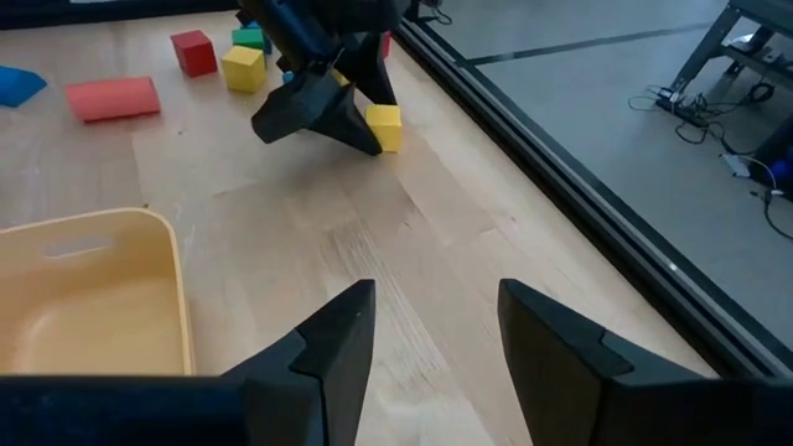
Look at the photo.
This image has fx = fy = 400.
Question: Is nudging the blue block at (20, 82) to the left in the camera frame the way to close the gap between it and the gripper?
Answer: No

Question: Judged from the camera's view, is the sentence 'the yellow cube at (243, 60) is not on the gripper's left' true or false?
Answer: False

Question: To push the blue block at (20, 82) off the nearer of the photo's left and right edges, which side of it do I poke, left or right?
Answer: Right

